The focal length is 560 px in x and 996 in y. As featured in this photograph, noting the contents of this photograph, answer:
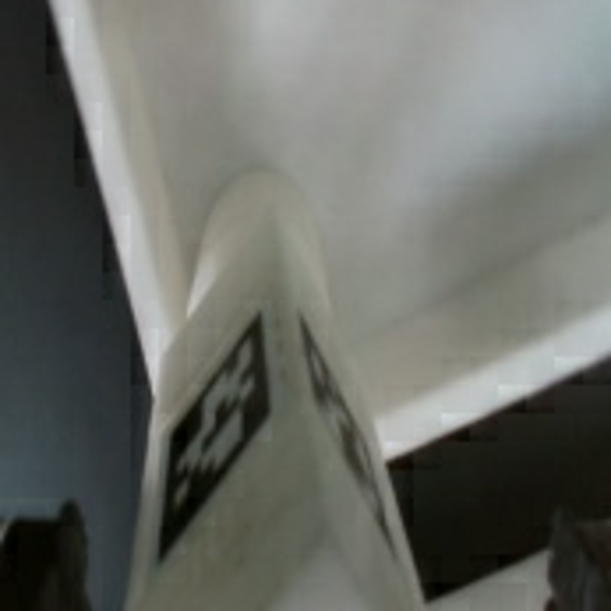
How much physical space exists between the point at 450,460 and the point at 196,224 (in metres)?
0.085

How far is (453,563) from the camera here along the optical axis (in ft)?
0.582

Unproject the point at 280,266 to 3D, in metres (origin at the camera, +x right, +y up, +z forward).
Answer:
(-0.004, 0.004, 0.099)

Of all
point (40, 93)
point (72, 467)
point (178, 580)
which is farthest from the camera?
point (72, 467)

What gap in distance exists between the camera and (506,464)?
171 millimetres

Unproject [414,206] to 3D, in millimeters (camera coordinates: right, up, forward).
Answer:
(29, 15, 150)

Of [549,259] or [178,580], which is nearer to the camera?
[178,580]

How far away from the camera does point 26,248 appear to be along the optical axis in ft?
0.482

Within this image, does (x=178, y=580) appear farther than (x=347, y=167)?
No

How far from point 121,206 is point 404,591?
0.243 ft

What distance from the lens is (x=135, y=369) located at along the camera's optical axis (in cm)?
15.6

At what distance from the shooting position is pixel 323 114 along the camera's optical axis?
14.3 centimetres

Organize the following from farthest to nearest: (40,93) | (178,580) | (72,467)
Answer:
(72,467)
(40,93)
(178,580)

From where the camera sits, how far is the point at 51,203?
14.5 cm

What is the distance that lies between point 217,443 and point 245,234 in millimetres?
42

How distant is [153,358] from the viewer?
0.409 feet

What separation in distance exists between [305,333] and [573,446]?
116 millimetres

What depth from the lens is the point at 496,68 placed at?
0.473 ft

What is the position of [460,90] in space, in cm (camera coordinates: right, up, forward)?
(4.0, 3.1, 14.5)

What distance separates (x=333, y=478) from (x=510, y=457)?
4.68 inches

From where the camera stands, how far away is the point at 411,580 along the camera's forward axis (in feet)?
0.278

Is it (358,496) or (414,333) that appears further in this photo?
(414,333)

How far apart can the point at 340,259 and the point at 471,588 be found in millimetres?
75
